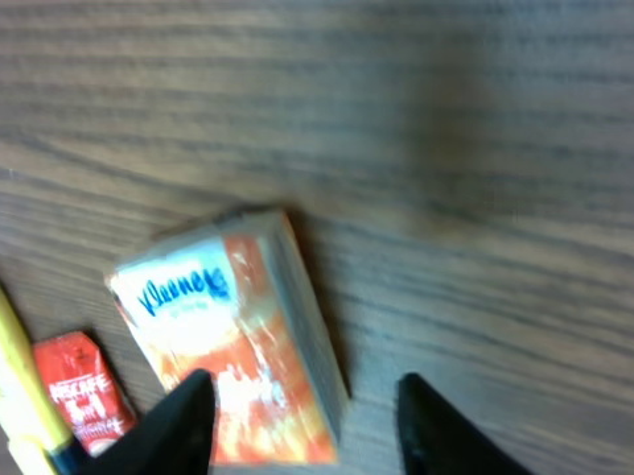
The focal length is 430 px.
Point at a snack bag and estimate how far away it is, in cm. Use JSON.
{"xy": [213, 292], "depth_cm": 10.7}
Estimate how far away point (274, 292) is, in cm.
10.8
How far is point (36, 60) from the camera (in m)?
0.127
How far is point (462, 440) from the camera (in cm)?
6.3
